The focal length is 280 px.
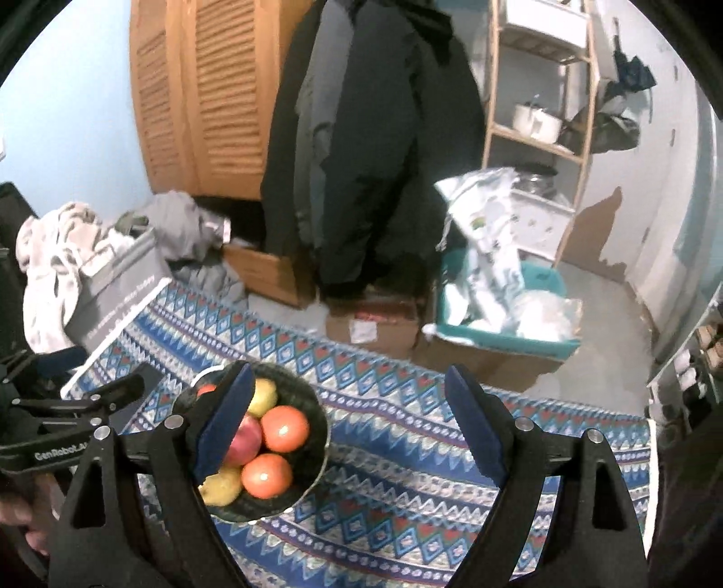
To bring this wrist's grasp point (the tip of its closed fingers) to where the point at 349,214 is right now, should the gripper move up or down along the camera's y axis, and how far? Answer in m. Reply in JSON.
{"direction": "up", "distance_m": 0.195}

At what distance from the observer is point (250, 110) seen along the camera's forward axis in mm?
585

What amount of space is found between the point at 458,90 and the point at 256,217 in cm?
83.2

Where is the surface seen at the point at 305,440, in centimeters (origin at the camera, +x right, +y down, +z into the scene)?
(-5.7, 18.9, 31.9)

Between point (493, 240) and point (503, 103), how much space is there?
54.9 cm

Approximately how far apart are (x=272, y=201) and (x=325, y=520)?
65.7cm

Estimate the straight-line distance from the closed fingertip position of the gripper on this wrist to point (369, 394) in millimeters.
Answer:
273

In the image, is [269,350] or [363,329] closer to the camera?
[269,350]

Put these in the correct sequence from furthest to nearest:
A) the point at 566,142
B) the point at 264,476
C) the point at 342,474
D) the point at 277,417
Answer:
the point at 566,142
the point at 277,417
the point at 342,474
the point at 264,476

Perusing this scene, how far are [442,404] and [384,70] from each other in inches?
23.41

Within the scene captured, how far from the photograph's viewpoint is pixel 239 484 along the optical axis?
0.26m

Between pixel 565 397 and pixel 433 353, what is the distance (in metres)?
0.63

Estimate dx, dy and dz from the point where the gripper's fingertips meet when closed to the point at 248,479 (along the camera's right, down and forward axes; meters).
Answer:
(-0.117, 0.177, 0.122)

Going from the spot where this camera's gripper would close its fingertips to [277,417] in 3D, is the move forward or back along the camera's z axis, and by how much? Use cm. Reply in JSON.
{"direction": "forward", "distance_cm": 18.8}

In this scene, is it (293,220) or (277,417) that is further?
(293,220)

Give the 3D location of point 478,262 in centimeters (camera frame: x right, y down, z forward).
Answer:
(26.6, -6.2, 53.4)

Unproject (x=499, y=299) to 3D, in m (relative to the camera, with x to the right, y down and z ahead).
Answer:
(0.331, 0.016, 0.557)

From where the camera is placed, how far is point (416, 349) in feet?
2.56

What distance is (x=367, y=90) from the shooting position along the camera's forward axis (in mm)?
427

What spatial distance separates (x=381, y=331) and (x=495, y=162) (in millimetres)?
676

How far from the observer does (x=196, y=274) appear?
2.791ft

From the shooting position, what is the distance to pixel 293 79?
0.48m

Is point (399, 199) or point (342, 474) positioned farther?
point (399, 199)

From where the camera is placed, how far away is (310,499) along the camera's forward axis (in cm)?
26.5

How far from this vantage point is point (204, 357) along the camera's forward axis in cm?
44.5

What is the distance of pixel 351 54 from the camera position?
40.1 centimetres

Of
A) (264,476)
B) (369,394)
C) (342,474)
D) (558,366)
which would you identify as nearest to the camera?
(264,476)
